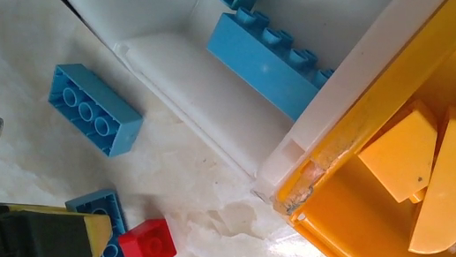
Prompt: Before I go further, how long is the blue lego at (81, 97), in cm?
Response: 6.7 centimeters

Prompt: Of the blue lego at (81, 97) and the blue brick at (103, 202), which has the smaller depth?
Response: the blue lego

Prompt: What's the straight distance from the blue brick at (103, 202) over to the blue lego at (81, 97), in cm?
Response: 8.6 centimeters

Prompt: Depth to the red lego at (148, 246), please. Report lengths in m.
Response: 0.255 meters

